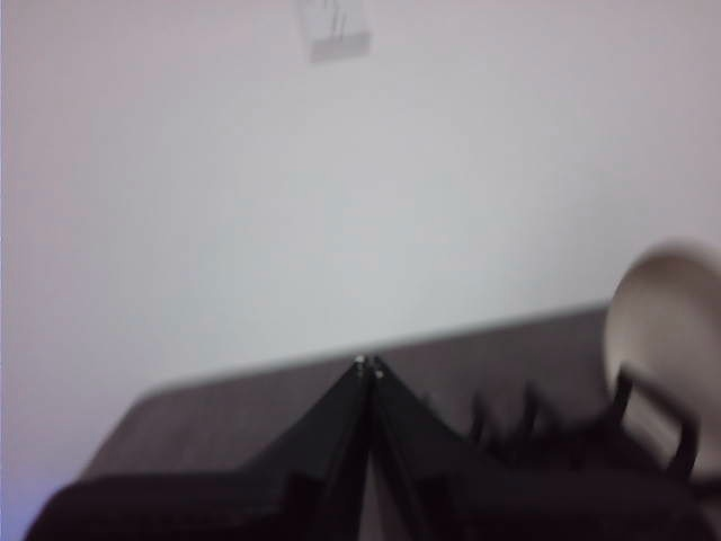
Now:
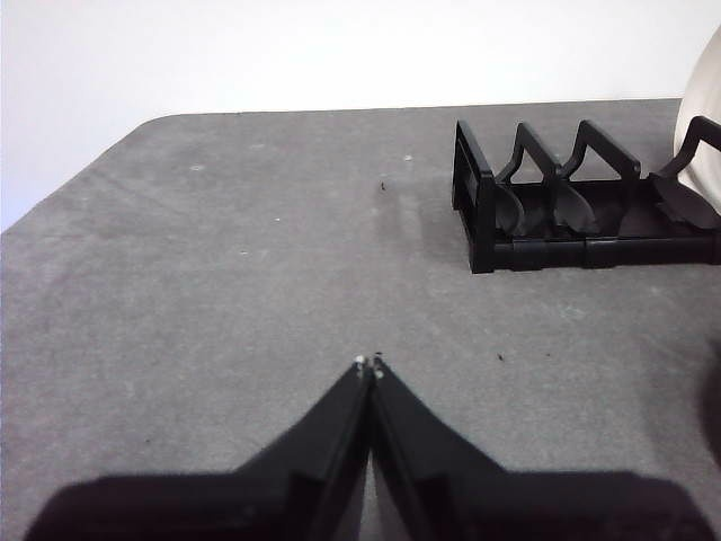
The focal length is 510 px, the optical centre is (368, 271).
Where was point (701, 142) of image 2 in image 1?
[632, 394]
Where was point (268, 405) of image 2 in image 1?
out of view
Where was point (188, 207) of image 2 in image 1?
hidden
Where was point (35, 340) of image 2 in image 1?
out of view
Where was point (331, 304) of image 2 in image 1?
out of view
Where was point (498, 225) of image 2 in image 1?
hidden
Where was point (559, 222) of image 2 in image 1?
hidden
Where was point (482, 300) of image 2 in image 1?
out of view
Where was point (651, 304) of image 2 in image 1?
out of view
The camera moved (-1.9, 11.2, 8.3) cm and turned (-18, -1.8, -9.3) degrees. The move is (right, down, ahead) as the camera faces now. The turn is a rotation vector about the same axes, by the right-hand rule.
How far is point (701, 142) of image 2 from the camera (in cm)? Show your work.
Same point in image 1: (632, 394)
Lens distortion: small
Corrected for the turn = (632, 394) rotated by (18, 1.8, 9.3) degrees = (632, 274)
Disparity in y = 274 - 142 = 132 px
Pixels from centre = 274 - 271 = 3 px
Depth = (focal length * move down - pixels from centre * move ahead) / disparity = (510 * 11.2 - 3 * 8.3) / 132 = (5712 - 24.9) / 132 = 5687.1 / 132 = 43.1 cm
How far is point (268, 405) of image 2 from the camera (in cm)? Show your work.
Same point in image 1: out of view, so can't triangulate
Estimated depth: about 28.4 cm
